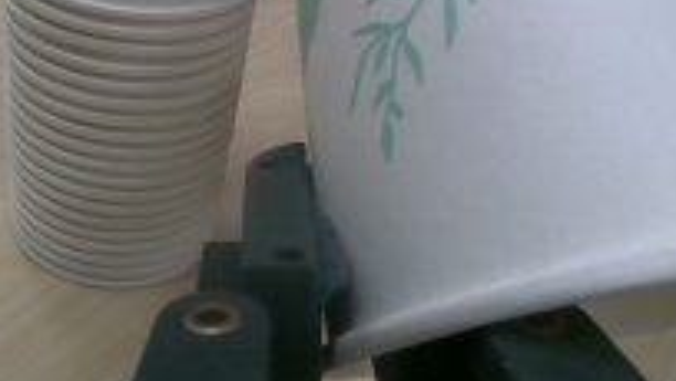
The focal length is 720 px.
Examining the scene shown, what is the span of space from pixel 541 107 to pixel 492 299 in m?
0.020

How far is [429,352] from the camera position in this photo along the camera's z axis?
8.3 cm

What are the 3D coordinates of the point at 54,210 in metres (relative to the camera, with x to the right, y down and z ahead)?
(-0.086, 0.006, 0.212)

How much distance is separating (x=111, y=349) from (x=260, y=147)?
0.123 m

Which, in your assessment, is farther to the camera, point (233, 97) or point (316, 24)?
point (233, 97)

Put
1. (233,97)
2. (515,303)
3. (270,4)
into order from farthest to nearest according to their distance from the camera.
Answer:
1. (270,4)
2. (233,97)
3. (515,303)

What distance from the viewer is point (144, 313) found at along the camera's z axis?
8.92 inches

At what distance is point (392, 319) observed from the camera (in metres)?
0.080

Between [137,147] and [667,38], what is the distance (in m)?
0.154

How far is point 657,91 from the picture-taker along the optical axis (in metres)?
0.073

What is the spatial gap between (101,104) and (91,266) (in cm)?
6.1

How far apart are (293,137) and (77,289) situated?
0.129m

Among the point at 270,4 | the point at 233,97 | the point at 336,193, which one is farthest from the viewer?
the point at 270,4

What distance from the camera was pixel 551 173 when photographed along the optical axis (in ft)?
0.241

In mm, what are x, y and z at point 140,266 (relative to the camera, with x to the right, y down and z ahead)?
(-64, 24, 227)

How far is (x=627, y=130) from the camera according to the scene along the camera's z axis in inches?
2.84

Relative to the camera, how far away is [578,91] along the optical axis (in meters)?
0.074

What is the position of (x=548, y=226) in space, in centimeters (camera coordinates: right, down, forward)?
(2.0, 0.3, 7.3)

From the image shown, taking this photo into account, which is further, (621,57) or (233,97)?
(233,97)

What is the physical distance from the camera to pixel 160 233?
0.223 meters

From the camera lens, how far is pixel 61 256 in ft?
0.729

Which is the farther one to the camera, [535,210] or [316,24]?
[316,24]
